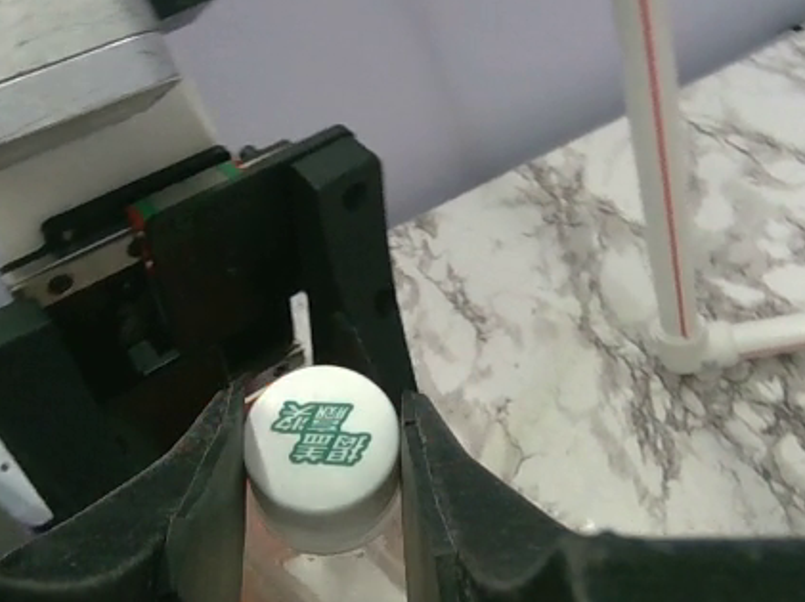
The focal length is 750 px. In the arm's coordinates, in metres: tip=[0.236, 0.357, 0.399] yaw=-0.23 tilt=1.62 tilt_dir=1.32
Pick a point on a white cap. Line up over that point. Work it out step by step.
White cap: at (322, 444)
Going straight down, the gripper lands at: (334, 409)
Offset right in the picture ≈ 0.001 m
Offset up in the picture ≈ -0.014 m
Picture right, in the arm's axes = (cos(yaw), sin(yaw)) = (cos(-0.23), sin(-0.23)) = (0.974, -0.228)
Picture up, in the arm's axes = (-sin(yaw), cos(yaw)) = (0.228, 0.974)
Move = offset right × picture right + offset up × picture up = 0.001 × (0.974, -0.228) + (-0.014) × (0.228, 0.974) = (-0.002, -0.014) m
New position = tip + move = (0.236, 0.357) + (-0.002, -0.014) = (0.234, 0.343) m
Distance to move = √((-0.002)² + (-0.014)²) = 0.014 m
Lined up before the move (within 0.02 m)? 0.014 < 0.02, so yes
